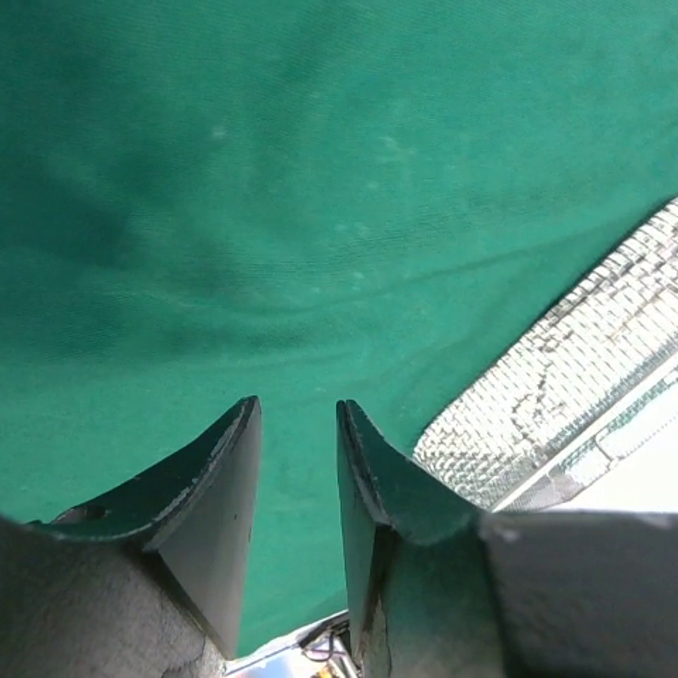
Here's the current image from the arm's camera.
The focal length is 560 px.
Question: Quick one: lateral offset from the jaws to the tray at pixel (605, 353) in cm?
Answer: Roughly 16.1 centimetres to the right for the tray at pixel (605, 353).

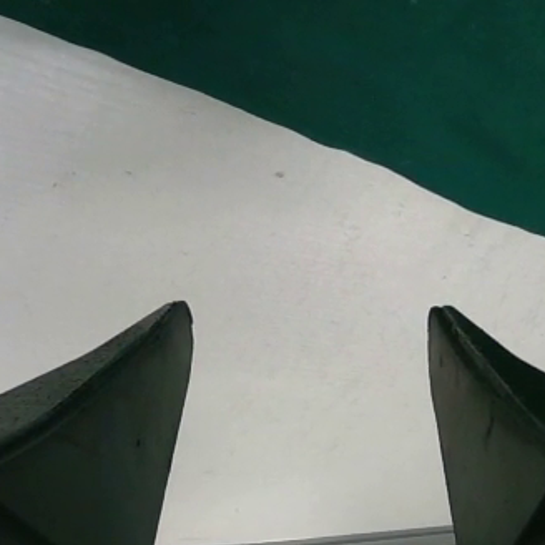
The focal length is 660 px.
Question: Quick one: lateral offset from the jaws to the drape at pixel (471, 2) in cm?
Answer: Roughly 4.4 centimetres to the right for the drape at pixel (471, 2).

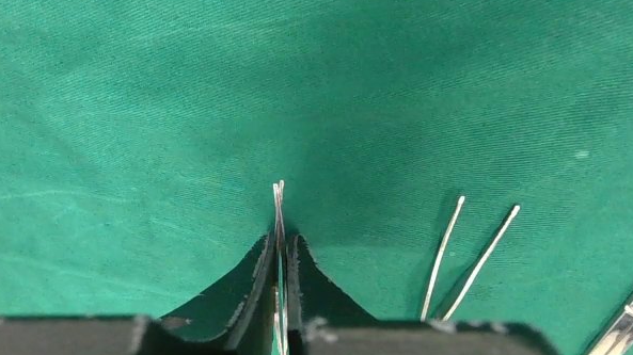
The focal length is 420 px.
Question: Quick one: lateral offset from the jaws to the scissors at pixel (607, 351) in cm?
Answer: Roughly 12.1 centimetres to the right for the scissors at pixel (607, 351).

